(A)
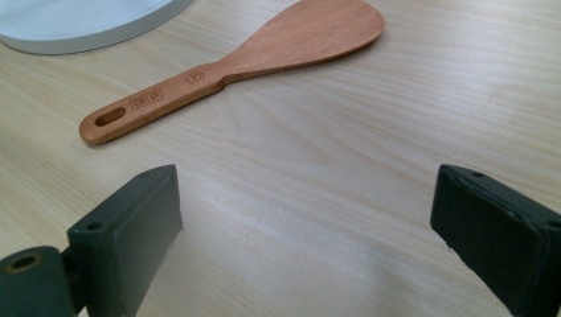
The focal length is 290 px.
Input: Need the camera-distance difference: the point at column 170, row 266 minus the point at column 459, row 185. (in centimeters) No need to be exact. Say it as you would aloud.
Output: Five centimetres
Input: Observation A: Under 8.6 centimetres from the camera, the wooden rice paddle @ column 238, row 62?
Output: No
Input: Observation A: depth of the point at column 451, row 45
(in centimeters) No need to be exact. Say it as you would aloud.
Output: Twenty centimetres
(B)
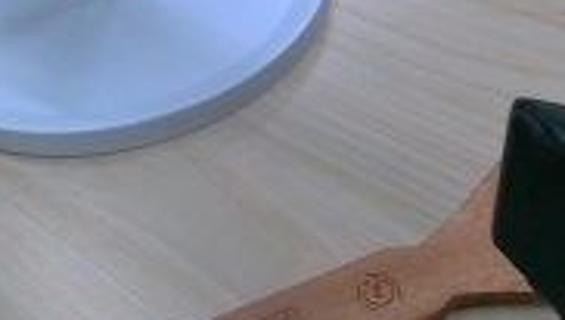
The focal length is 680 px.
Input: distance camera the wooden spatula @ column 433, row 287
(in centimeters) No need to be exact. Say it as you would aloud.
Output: Twenty centimetres
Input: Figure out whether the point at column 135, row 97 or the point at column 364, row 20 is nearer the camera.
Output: The point at column 135, row 97
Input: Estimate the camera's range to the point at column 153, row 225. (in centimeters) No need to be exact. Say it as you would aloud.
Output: Twenty-three centimetres
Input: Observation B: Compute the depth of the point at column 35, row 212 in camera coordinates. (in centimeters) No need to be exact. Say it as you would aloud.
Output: Twenty-three centimetres
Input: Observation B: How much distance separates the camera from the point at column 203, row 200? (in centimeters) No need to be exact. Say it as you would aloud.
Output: Twenty-three centimetres
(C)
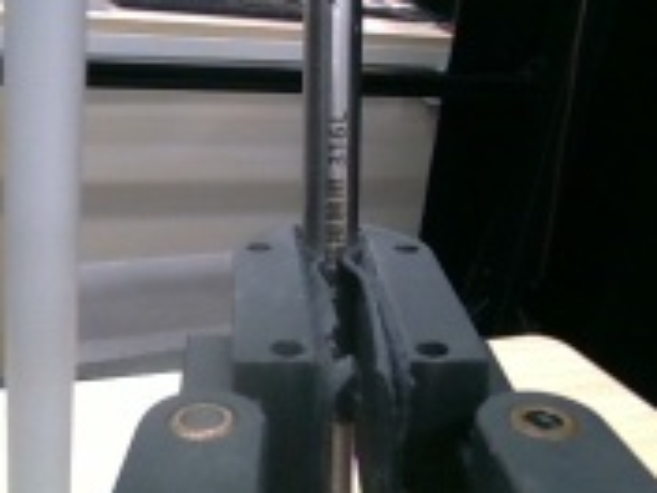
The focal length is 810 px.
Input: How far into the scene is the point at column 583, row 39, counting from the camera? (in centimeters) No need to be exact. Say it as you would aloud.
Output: One hundred thirty-four centimetres
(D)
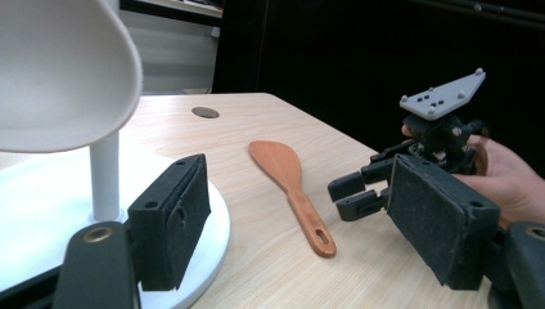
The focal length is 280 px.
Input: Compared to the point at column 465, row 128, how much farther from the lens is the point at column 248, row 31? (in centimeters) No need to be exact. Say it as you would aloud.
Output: One hundred nine centimetres
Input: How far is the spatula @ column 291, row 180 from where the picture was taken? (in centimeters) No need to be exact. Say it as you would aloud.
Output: Thirty-six centimetres
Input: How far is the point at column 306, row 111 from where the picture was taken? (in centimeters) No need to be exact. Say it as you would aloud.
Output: One hundred forty-one centimetres
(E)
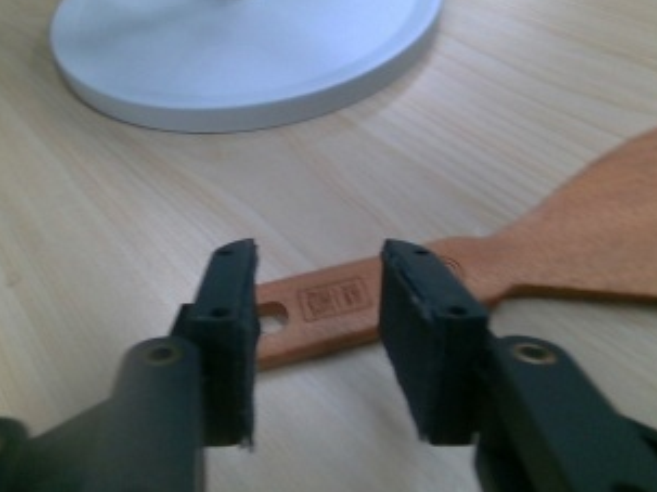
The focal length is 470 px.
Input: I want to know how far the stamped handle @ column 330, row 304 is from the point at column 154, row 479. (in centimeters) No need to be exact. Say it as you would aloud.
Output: Nine centimetres
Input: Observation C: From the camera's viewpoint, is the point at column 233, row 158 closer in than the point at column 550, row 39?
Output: No
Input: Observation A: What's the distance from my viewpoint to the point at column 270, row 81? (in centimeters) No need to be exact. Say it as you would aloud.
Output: Nineteen centimetres
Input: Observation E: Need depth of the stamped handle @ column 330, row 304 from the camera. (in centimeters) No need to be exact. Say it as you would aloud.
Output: Fourteen centimetres
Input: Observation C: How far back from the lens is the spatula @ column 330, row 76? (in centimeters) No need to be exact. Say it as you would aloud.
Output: Ten centimetres
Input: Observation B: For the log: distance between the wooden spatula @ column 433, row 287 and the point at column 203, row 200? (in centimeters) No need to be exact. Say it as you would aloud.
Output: Eight centimetres
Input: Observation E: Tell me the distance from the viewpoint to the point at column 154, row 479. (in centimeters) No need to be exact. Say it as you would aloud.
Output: Five centimetres
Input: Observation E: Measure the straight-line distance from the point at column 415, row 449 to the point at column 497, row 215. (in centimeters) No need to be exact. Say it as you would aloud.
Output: Eight centimetres
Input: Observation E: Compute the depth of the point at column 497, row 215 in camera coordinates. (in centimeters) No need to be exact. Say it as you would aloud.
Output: Seventeen centimetres
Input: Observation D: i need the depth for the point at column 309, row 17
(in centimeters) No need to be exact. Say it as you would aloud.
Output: One hundred thirty-one centimetres
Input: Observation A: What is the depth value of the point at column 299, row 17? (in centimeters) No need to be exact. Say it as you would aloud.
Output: Twenty-two centimetres
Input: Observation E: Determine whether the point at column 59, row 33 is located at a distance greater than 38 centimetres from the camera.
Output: No
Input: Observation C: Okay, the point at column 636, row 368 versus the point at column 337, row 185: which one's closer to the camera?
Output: The point at column 337, row 185
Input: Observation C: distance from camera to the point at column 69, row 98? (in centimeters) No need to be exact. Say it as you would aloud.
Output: Eighteen centimetres
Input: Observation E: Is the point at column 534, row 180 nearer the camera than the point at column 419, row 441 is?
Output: No
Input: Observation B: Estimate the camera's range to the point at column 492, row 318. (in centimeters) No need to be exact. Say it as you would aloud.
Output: Twenty centimetres
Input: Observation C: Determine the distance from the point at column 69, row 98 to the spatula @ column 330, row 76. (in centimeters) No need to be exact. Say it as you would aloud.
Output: Ten centimetres
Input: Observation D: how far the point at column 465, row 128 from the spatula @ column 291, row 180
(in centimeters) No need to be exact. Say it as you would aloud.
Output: Nineteen centimetres
